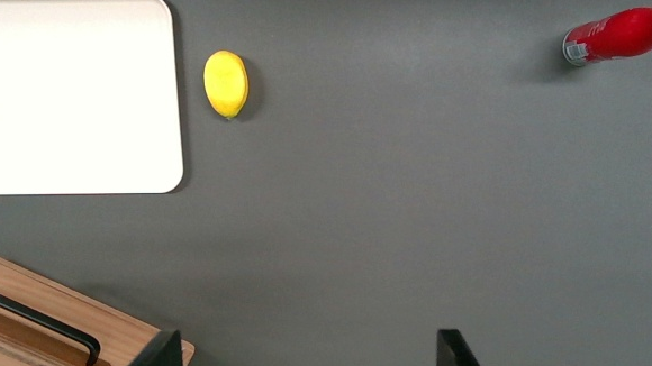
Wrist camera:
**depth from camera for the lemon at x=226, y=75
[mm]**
558mm

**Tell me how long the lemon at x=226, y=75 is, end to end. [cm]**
8.5cm

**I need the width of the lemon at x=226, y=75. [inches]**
2.2in

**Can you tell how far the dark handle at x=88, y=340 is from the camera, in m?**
0.528m

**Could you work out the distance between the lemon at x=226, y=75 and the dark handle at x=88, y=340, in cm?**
37.3cm

